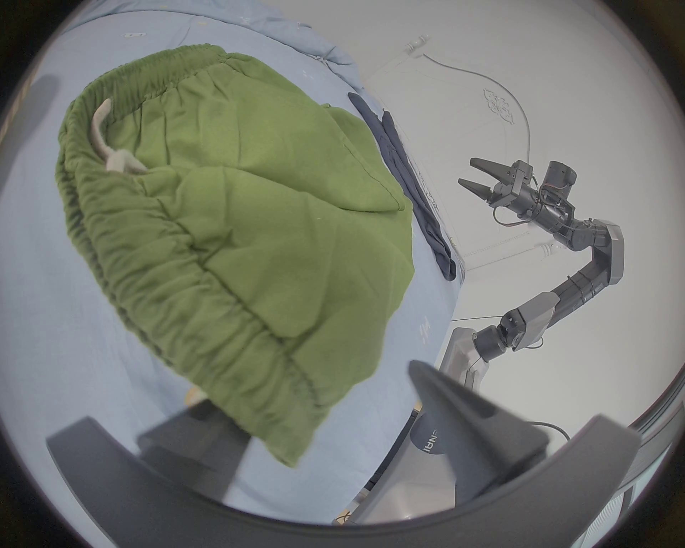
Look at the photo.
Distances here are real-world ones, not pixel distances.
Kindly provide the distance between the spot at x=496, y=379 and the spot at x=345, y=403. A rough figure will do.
45 cm
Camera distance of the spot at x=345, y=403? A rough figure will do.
14 cm
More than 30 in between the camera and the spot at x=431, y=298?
Nope
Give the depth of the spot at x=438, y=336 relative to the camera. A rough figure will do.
34 cm
